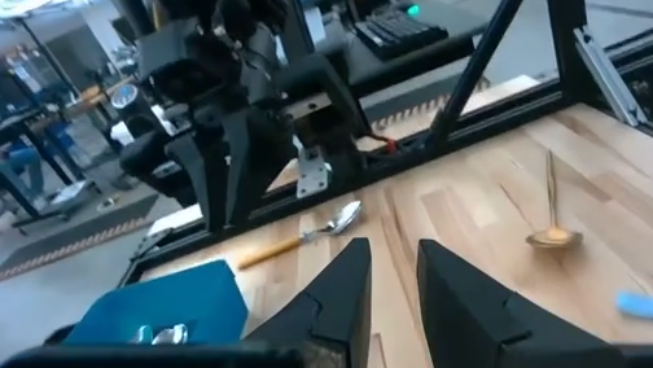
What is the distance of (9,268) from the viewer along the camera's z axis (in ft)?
11.652

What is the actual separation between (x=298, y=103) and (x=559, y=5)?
0.431 m

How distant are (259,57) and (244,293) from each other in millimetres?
303

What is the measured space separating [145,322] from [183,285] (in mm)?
84

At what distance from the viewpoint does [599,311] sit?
31.2 centimetres

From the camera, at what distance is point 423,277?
0.308 ft

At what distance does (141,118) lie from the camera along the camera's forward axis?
1.784 metres

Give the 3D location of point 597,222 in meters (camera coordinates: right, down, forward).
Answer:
(0.263, 0.037, 0.387)

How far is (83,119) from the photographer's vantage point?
15.287 feet

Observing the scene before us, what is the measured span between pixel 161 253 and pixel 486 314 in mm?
681

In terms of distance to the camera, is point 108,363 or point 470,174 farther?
point 470,174

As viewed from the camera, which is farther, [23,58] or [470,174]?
[23,58]

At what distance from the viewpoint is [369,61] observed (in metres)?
0.999

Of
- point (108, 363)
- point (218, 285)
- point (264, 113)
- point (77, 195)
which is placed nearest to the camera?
point (108, 363)

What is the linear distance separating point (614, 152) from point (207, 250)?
569 millimetres

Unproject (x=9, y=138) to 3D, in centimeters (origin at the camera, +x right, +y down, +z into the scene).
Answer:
(-270.4, -39.5, 375.5)

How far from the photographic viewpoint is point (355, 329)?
2.46 inches

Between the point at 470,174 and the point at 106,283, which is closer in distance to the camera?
the point at 470,174

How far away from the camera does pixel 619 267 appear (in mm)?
337

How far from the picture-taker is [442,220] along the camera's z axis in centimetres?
48.9

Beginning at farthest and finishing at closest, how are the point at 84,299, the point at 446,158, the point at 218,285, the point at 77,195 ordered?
the point at 77,195
the point at 84,299
the point at 446,158
the point at 218,285

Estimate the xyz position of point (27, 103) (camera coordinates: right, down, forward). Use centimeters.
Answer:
(-265.1, -72.2, 389.3)

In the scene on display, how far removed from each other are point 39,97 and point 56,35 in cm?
95.9
